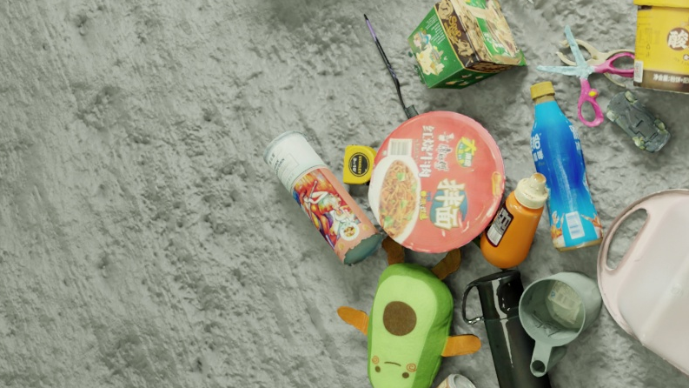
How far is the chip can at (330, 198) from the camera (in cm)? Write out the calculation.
Edge pixels: (276, 137), (369, 256)
True size across the view ≈ 22.0 cm
Size in pixels = √((369 - 276)² + (256 - 137)²) = 151 px
Focal length ≈ 800 px
Distance = focal length · true size / size in pixels = 800 · 22.0 / 151 = 116.6 cm
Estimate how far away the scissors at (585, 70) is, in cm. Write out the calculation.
Edge pixels: (631, 51), (582, 124)
True size across the view ≈ 11.0 cm
Size in pixels = √((631 - 582)² + (124 - 51)²) = 88 px
Distance = focal length · true size / size in pixels = 800 · 11.0 / 88 = 100.0 cm
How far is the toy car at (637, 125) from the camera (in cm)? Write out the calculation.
Edge pixels: (612, 98), (663, 146)
True size across the view ≈ 8.9 cm
Size in pixels = √((663 - 612)² + (146 - 98)²) = 70 px
Distance = focal length · true size / size in pixels = 800 · 8.9 / 70 = 101.7 cm
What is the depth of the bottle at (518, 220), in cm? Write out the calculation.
Edge pixels: (545, 178), (490, 264)
True size across the view ≈ 13.1 cm
Size in pixels = √((545 - 490)² + (264 - 178)²) = 102 px
Distance = focal length · true size / size in pixels = 800 · 13.1 / 102 = 102.7 cm
